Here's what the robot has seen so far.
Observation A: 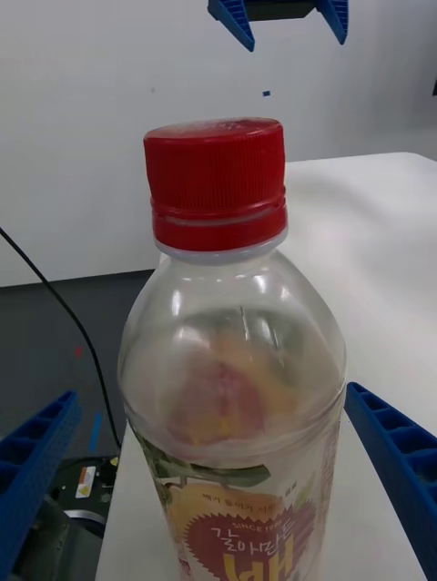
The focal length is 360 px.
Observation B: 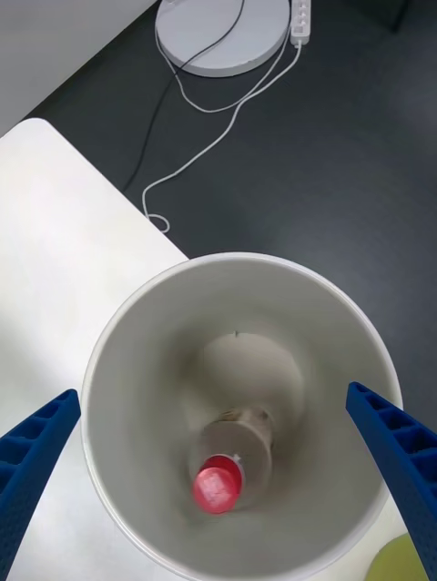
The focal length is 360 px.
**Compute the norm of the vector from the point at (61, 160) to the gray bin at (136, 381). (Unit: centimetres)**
43.1 cm

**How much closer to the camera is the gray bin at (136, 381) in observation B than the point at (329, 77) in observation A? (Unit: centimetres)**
123.7 cm

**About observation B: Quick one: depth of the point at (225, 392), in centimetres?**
45.9 cm

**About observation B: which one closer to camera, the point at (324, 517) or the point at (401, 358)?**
The point at (324, 517)

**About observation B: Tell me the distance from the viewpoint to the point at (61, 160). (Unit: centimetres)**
57.6 cm

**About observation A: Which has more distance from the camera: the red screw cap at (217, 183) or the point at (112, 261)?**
The point at (112, 261)

